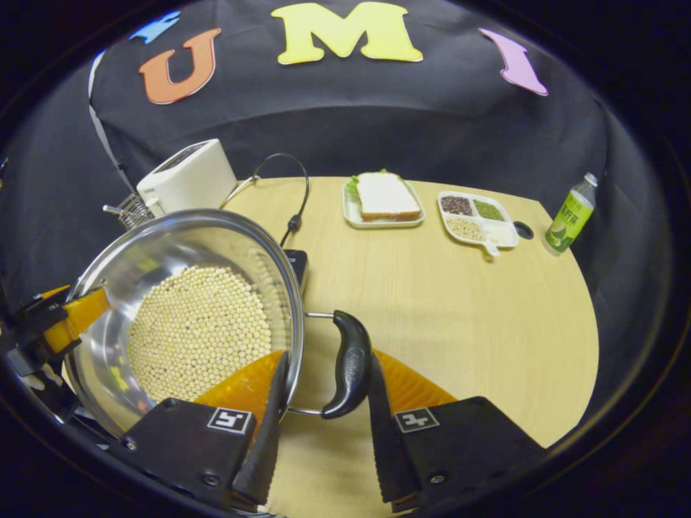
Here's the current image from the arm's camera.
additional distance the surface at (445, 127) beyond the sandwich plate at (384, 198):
0.070m
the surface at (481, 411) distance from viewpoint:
0.058m
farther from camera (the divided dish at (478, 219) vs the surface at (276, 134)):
the surface at (276, 134)
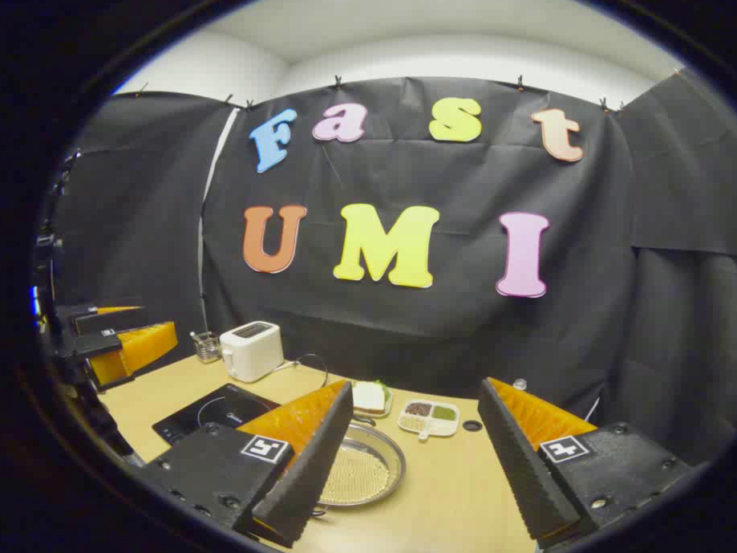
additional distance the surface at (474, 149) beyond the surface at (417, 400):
0.143m
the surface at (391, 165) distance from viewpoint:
0.919m
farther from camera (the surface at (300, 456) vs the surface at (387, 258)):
the surface at (387, 258)
